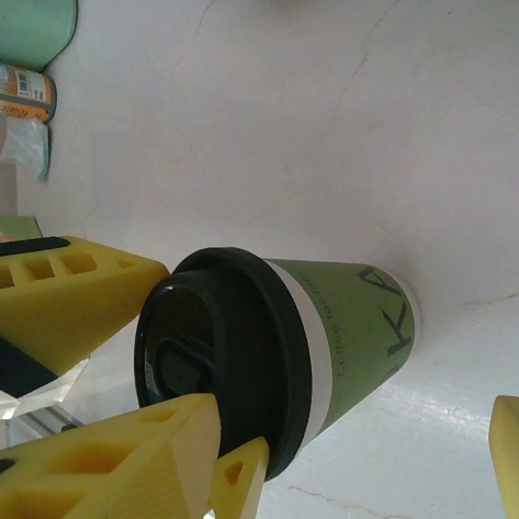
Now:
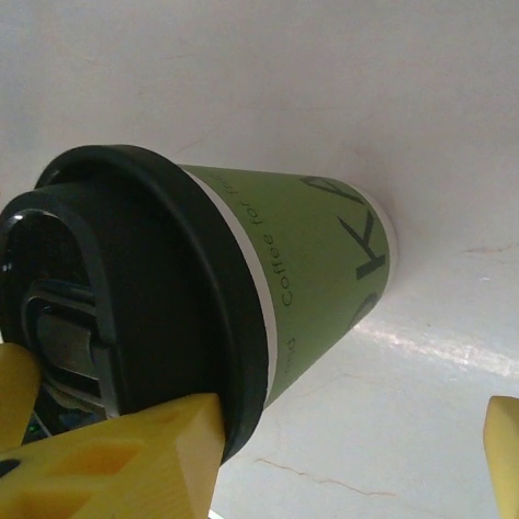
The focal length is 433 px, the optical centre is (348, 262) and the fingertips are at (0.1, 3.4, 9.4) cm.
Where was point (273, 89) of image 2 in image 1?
[321, 180]
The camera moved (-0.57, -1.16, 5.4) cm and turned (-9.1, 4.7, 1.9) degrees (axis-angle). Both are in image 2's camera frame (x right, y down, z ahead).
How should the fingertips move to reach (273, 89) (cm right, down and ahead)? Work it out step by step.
Match in image 1: (321, 180)
Lens distortion: small
Without the rotation = (321, 180) rotated by (9.1, -4.7, -1.9) degrees = (279, 106)
Parallax in y = 106 - 89 = 17 px
Pixels from centre = 106 - 262 = -156 px
Depth = (focal length * move down - pixels from centre * move ahead) / parallax = (433 * (-1.16) - (-156) * 5.4) / 17 = (-502.28 - (-842.4)) / 17 = 340.12 / 17 = 20.0 cm
Right of the camera = (x - centre x) * depth / focal length = (273 - 348) * 20.0 / 433 = -3.5 cm
Down from the camera = (y - centre y) * depth / focal length = (89 - 262) * 20.0 / 433 = -8.0 cm
Offset = (right, down, depth) - fingertips = (-3.5, -8.0, 20.0) - (0.1, 3.4, 9.4) = (-3.6, -11.4, 10.6) cm
Between the fingers? no
